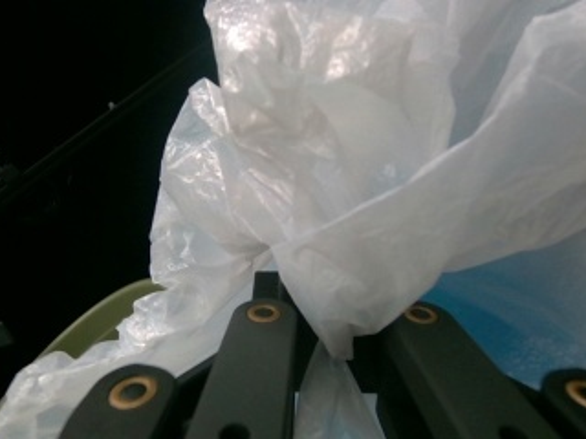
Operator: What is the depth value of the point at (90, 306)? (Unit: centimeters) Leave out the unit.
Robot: 114.4
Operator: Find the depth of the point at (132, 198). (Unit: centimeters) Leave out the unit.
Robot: 114.5
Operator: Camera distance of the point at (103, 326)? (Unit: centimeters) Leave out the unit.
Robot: 42.3
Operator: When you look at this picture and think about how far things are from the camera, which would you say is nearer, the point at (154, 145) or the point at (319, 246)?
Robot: point at (319, 246)
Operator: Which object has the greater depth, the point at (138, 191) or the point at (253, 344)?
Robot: point at (138, 191)
